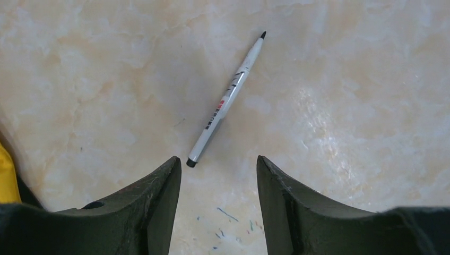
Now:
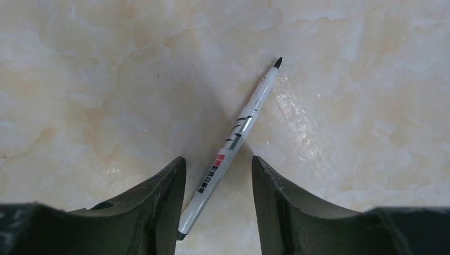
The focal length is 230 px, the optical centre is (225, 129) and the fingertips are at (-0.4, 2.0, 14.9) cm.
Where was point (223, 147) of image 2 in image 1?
[224, 95]
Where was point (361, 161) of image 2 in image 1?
[332, 113]
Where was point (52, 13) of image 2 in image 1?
[118, 7]
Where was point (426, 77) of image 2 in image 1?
[381, 46]
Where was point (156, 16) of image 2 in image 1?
[182, 6]
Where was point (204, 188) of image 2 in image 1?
[209, 125]
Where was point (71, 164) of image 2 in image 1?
[119, 108]
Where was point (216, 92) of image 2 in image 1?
[220, 56]
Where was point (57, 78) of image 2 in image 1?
[116, 48]
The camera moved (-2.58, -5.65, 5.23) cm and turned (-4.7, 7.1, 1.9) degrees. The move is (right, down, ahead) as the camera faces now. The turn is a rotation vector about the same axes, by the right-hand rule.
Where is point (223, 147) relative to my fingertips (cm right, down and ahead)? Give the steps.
Same point in image 1: (224, 95)
Lens distortion: small
With the camera's turn undone = (224, 95) rotated by (4.7, -7.1, -1.9) degrees = (194, 76)
Parallax in y = 76 - 147 = -71 px
Pixels from centre = 76 - 129 = -53 px
Depth = (focal length × move down - pixels from centre × move ahead) / parallax = (230 × (-5.65) - (-53) × 5.23) / (-71) = (-1299.5 - (-277.19)) / (-71) = -1022.31 / (-71) = 14.4 cm
Right of the camera = (x - centre x) × depth / focal length = (223 - 225) × 14.4 / 230 = -0.1 cm
Down from the camera = (y - centre y) × depth / focal length = (147 - 129) × 14.4 / 230 = 1.1 cm
From the fingertips = (right, down, depth) - fingertips = (-0.1, 1.1, 14.4) - (-0.4, 2.0, 14.9) = (0.3, -0.9, -0.5) cm
Would the fingertips close on that exact spot? yes
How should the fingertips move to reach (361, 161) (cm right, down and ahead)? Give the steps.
Same point in image 1: (332, 113)
Lens distortion: small
With the camera's turn undone = (332, 113) rotated by (4.7, -7.1, -1.9) degrees = (299, 92)
Parallax in y = 92 - 161 = -69 px
Pixels from centre = 92 - 129 = -37 px
Depth = (focal length × move down - pixels from centre × move ahead) / parallax = (230 × (-5.65) - (-37) × 5.23) / (-69) = (-1299.5 - (-193.51)) / (-69) = -1105.99 / (-69) = 16.0 cm
Right of the camera = (x - centre x) × depth / focal length = (361 - 225) × 16.0 / 230 = 9.5 cm
Down from the camera = (y - centre y) × depth / focal length = (161 - 129) × 16.0 / 230 = 2.2 cm
From the fingertips = (right, down, depth) - fingertips = (9.5, 2.2, 16.0) - (-0.4, 2.0, 14.9) = (9.9, 0.2, 1.1) cm
Would the fingertips close on that exact spot? no
